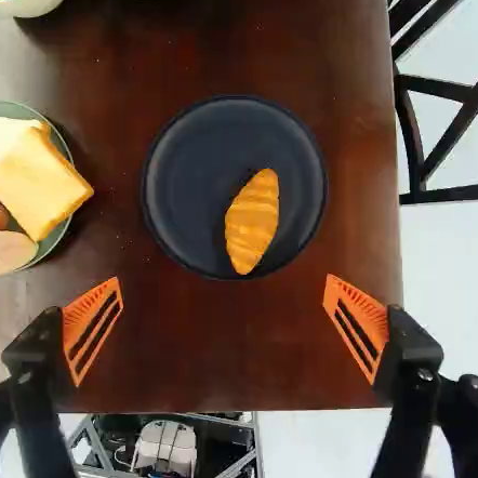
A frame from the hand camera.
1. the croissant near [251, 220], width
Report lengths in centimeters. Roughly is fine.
7 cm.
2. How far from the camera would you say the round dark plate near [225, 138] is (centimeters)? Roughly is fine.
37 cm.
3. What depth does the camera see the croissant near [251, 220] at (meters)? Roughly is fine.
0.33 m.
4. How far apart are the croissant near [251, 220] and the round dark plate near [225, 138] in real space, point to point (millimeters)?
128 mm.
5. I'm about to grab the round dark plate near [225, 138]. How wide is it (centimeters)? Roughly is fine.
26 cm.
